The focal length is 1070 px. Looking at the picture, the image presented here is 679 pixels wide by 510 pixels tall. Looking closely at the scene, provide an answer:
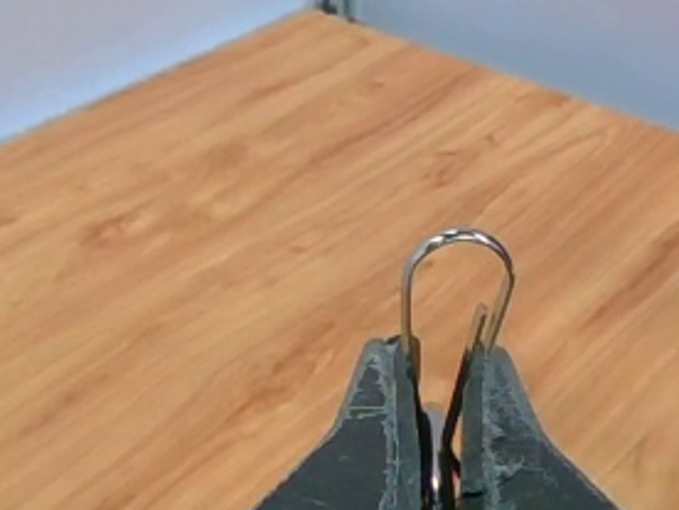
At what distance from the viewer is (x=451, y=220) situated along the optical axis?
2.327ft

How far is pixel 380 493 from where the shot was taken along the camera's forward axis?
0.092 m

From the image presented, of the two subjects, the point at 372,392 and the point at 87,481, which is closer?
the point at 372,392

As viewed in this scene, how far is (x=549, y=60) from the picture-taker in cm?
93.4

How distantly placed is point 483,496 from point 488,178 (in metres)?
0.673

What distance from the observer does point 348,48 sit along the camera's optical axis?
0.939 m

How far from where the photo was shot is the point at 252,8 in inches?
38.83

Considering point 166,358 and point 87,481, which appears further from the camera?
point 166,358

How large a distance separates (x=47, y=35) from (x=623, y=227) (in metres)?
0.457

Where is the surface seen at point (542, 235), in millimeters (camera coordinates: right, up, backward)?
(135, 13, -692)

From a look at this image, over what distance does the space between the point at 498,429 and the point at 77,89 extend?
80.4 cm

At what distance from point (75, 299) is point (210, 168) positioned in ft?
0.538

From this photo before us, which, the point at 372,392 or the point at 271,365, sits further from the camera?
the point at 271,365

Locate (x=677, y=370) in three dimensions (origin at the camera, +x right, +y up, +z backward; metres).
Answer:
(0.190, -0.065, -0.579)

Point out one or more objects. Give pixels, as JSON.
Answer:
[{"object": "keyring", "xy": [458, 264]}]

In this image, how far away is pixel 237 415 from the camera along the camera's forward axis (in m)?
0.562

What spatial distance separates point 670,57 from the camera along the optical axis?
854mm

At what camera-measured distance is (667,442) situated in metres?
0.534
